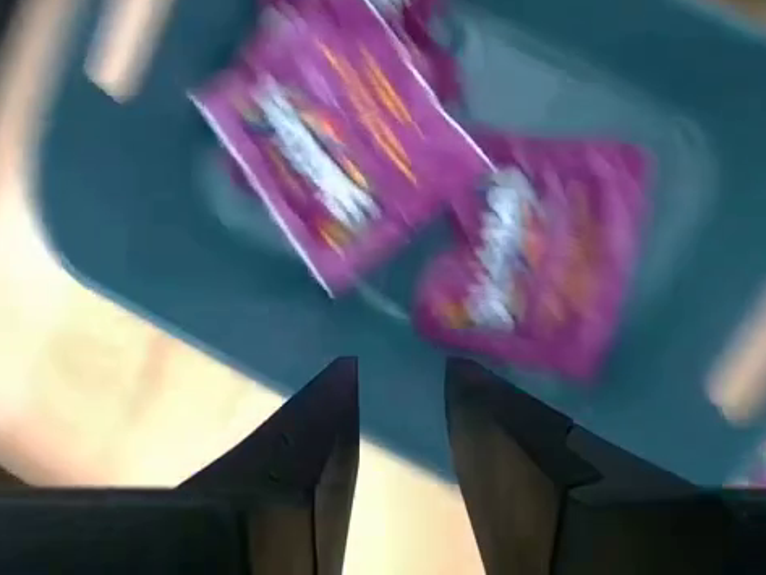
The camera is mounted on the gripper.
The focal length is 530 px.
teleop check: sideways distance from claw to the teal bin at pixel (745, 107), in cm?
right: 10.6cm
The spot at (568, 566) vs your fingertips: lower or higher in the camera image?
lower
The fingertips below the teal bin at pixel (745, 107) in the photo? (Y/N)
Y
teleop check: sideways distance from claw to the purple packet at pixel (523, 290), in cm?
right: 4.8cm
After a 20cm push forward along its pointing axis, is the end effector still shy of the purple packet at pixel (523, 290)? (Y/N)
N
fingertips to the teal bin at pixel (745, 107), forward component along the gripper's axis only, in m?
0.072m
